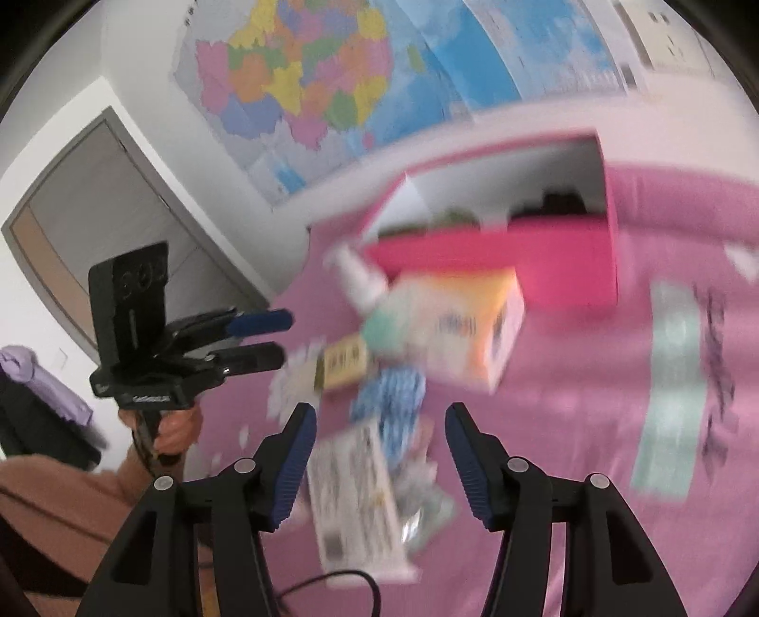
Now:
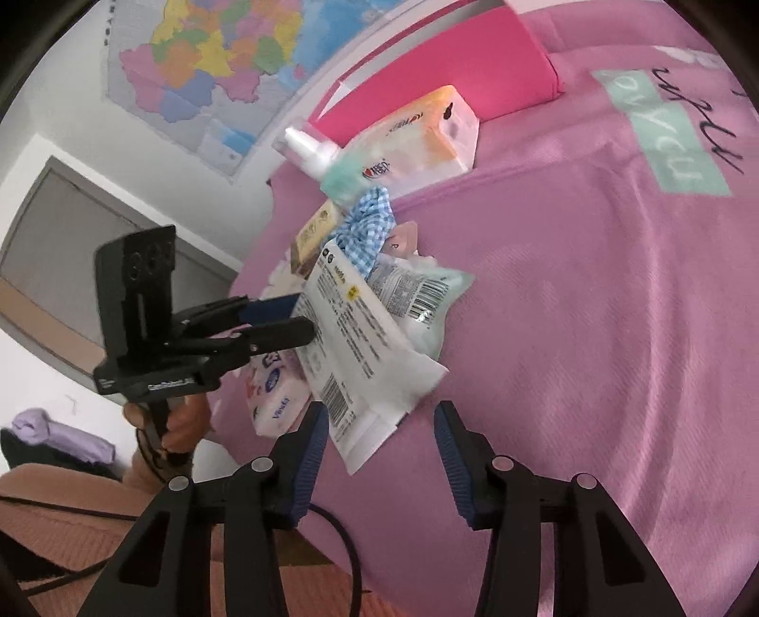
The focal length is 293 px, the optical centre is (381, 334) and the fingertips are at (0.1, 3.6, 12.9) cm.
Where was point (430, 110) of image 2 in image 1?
[483, 324]
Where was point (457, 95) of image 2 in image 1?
[514, 285]
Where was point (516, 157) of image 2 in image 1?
[537, 396]
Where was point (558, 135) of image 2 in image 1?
[581, 389]
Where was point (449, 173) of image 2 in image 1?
[476, 383]
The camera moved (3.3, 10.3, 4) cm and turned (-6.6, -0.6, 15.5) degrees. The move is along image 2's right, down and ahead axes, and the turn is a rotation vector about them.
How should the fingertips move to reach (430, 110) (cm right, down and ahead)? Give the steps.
Same point in image 1: (483, 324)
Lens distortion: too large to triangulate
Depth ≈ 15.5 cm
Right of the camera ≈ 3.4 cm
Down from the camera ≈ -15.3 cm
From the fingertips = (right, down, depth) - fingertips = (3.4, -15.3, 15.5) - (0.1, 3.6, 12.9) = (3.3, -18.9, 2.6) cm
Would closing now pinch that exact spot? no
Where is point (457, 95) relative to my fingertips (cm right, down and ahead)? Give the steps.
Same point in image 1: (514, 285)
Lens distortion: too large to triangulate
Depth ≈ 17.4 cm
Right of the camera ≈ 6.2 cm
Down from the camera ≈ -19.5 cm
From the fingertips = (right, down, depth) - fingertips = (6.2, -19.5, 17.4) - (0.1, 3.6, 12.9) = (6.1, -23.1, 4.5) cm
Would closing now pinch that exact spot? no
